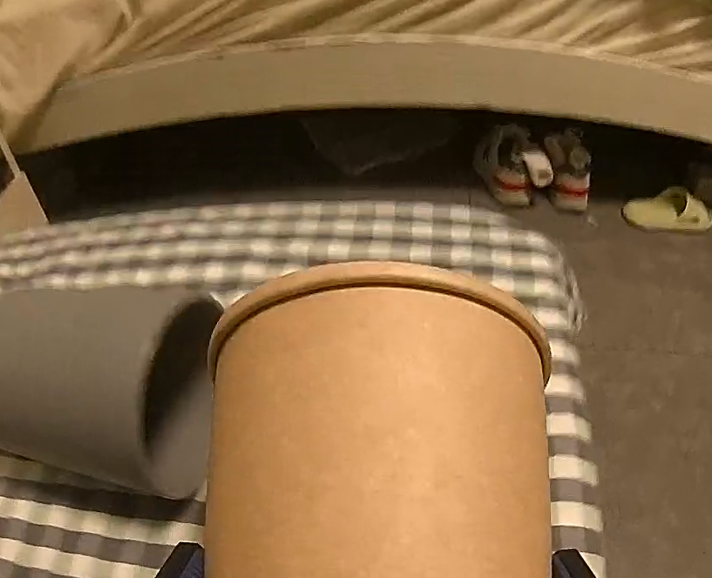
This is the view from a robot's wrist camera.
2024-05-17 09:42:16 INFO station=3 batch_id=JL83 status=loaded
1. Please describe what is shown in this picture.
A brown paper container is held close to the camera above a surface covered with a checked cloth, where a grey cylindrical container lies on its side, with a bed and some footwear in the background.
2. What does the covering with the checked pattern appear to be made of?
Woven fabric
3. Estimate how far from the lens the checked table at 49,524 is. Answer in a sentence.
The camera is 178 mm from the checked table at 49,524.
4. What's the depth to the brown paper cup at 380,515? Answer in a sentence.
The depth is 79 mm.
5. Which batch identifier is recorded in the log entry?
JL83
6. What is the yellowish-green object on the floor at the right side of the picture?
It is a slipper.
